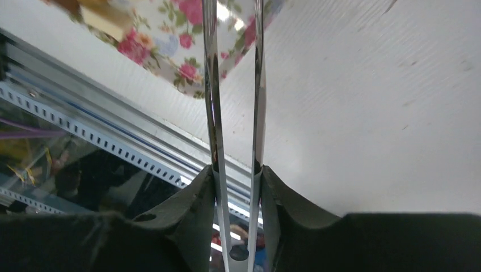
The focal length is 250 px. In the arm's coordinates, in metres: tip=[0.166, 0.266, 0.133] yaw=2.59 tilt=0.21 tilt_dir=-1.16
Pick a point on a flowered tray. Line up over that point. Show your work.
Flowered tray: pixel (163, 43)
Going straight down, the gripper lands at: (261, 70)
Offset right in the picture: about -0.094 m
Offset up in the picture: about 0.022 m
Picture right, in the arm's axes = (cos(yaw), sin(yaw)) = (cos(2.59), sin(2.59)) = (-0.852, 0.524)
Picture up, in the arm's axes = (-sin(yaw), cos(yaw)) = (-0.524, -0.852)
Move = offset right * picture right + offset up * picture up = -0.094 * (-0.852, 0.524) + 0.022 * (-0.524, -0.852) = (0.069, -0.068) m
New position = tip + move = (0.166, 0.266) + (0.069, -0.068) = (0.235, 0.198) m
Distance to move = sqrt(0.069^2 + (-0.068)^2) = 0.097 m
Lined up to begin with (within 0.02 m)? 0.097 >= 0.02, so no
